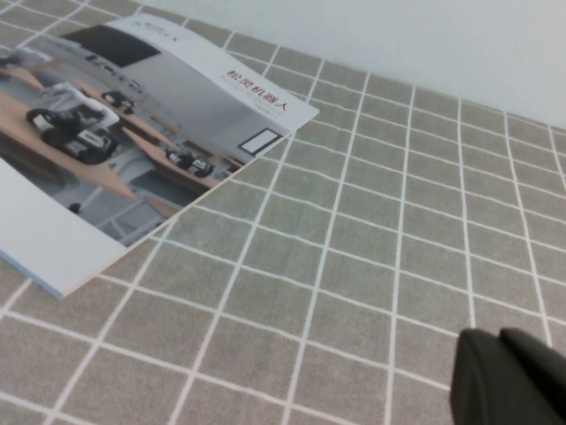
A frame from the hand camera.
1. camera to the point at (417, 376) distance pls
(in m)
About 0.293 m
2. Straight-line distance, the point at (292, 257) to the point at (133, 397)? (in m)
About 0.132 m
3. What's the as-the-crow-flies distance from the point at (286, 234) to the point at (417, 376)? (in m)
About 0.121 m
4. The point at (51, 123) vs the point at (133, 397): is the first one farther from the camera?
Yes
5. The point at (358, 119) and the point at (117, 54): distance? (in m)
About 0.219 m
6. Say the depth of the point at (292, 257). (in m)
About 0.339 m
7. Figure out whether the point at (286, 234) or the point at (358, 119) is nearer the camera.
The point at (286, 234)
